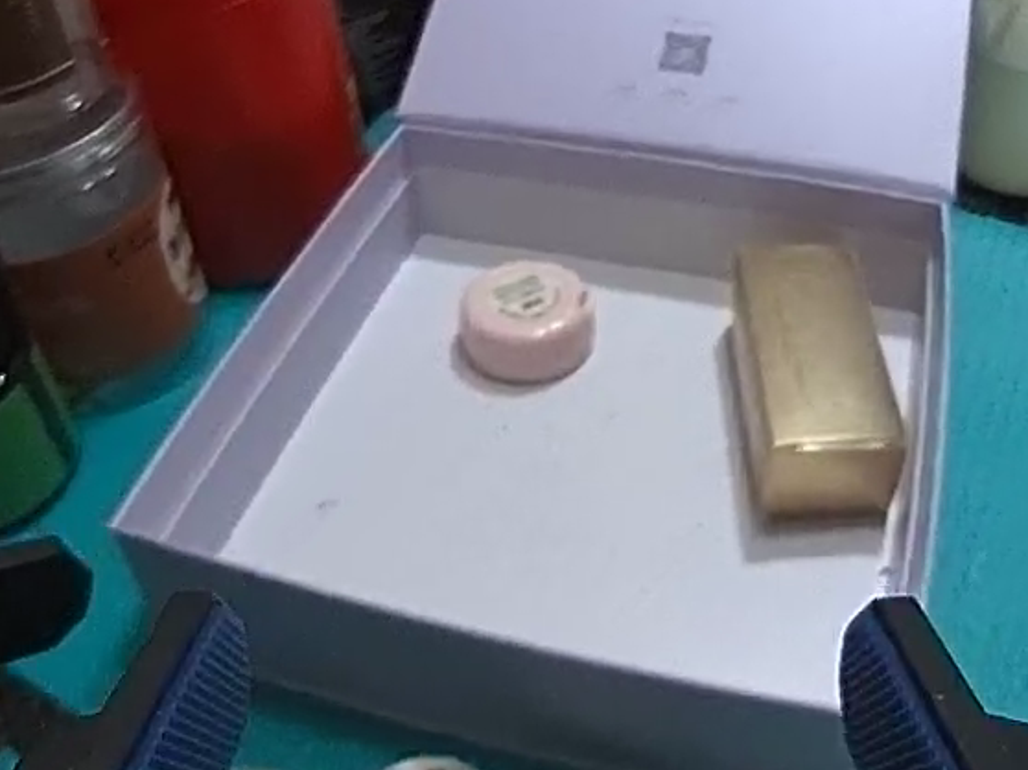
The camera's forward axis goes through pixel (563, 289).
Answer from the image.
What are the camera-frame x, y, z coordinates of the round pink compact, in centimetres? The axes are x right, y down, z forward.
Answer: (-0.4, 0.0, 41.3)
